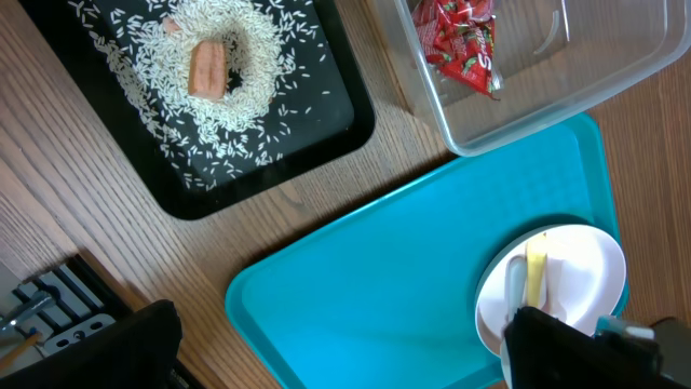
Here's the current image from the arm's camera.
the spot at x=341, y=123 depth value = 31.3 cm.
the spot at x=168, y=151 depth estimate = 29.7 cm.
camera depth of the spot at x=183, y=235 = 32.9 cm.
